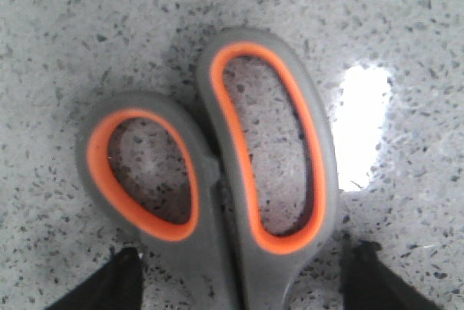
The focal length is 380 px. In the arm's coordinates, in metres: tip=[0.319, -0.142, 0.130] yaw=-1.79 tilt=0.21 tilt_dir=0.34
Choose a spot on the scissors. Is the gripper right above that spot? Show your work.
Scissors: at (264, 280)
Spot straight below the gripper: (245, 277)
Offset right in the picture ≈ 0.005 m
Offset up in the picture ≈ 0.000 m
Picture right, in the arm's axes = (cos(yaw), sin(yaw)) = (cos(-1.79), sin(-1.79)) = (-0.217, -0.976)
Picture up, in the arm's axes = (-sin(yaw), cos(yaw)) = (0.976, -0.217)
Move = offset right × picture right + offset up × picture up = 0.005 × (-0.217, -0.976) + 0.000 × (0.976, -0.217) = (-0.001, -0.005) m
New position = tip + move = (0.319, -0.142) + (-0.001, -0.005) = (0.318, -0.147) m
Distance to move = √((-0.001)² + (-0.005)²) = 0.005 m
Lined up (within 0.02 m)? 0.005 < 0.02, so yes
